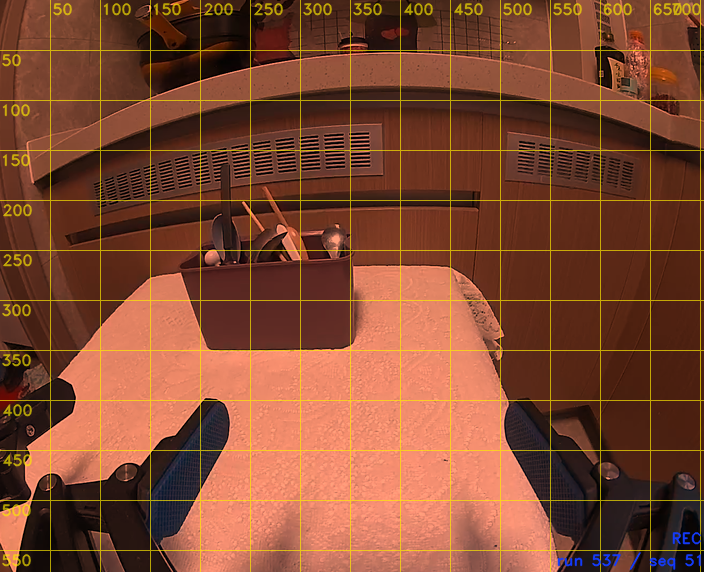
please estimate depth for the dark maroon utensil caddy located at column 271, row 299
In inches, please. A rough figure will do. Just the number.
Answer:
13
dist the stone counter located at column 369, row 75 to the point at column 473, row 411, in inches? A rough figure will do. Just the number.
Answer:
17
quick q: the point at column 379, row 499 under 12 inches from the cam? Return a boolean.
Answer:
true
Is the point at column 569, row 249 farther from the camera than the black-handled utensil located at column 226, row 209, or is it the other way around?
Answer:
point at column 569, row 249
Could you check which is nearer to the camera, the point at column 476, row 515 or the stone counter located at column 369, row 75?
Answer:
point at column 476, row 515
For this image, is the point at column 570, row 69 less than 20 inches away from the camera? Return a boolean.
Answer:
false
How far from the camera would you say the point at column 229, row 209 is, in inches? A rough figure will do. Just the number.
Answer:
14
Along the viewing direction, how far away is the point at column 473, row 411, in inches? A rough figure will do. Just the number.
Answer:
10
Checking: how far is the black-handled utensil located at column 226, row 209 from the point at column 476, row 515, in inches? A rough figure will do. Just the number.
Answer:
15
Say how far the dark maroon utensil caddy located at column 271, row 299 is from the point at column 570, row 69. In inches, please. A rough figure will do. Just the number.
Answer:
42
